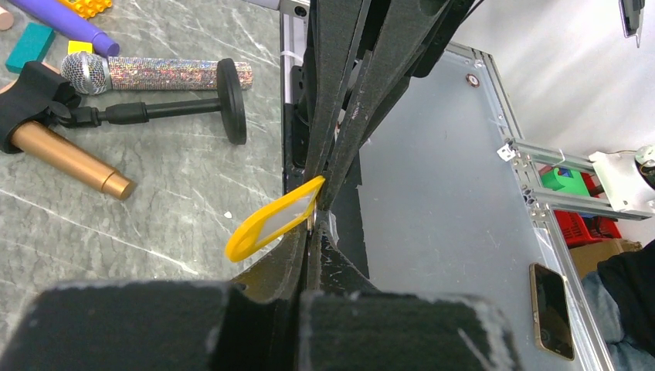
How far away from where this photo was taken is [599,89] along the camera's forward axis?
119.1cm

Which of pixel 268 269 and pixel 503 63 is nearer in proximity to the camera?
pixel 268 269

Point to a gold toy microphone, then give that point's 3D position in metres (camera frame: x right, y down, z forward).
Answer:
(70, 158), at (-0.275, -0.031, 0.354)

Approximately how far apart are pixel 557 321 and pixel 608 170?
449 millimetres

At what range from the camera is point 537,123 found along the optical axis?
1.389 metres

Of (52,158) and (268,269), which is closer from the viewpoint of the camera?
(268,269)

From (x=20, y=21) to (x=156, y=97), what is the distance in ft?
0.622

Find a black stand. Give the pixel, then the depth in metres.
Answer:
(232, 90), 0.387 metres

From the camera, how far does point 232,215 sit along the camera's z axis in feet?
1.407

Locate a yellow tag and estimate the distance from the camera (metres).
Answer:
(274, 220), 0.105 metres

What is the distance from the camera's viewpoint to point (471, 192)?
62.2cm

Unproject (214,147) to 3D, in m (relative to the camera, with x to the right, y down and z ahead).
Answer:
(-0.156, -0.056, 0.462)

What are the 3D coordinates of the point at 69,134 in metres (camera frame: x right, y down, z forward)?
(-0.305, -0.062, 0.391)

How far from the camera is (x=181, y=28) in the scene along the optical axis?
1.737 ft

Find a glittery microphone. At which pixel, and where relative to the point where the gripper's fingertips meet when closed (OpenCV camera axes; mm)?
[154, 75], offset (-220, -165, 286)

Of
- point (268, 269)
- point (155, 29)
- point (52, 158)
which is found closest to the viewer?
point (268, 269)

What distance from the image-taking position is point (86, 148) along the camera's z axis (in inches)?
15.49

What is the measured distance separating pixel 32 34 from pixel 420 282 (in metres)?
0.613

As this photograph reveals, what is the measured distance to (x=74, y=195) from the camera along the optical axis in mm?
368

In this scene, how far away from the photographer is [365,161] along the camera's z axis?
55.1 cm

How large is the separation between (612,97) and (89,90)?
5.276 ft
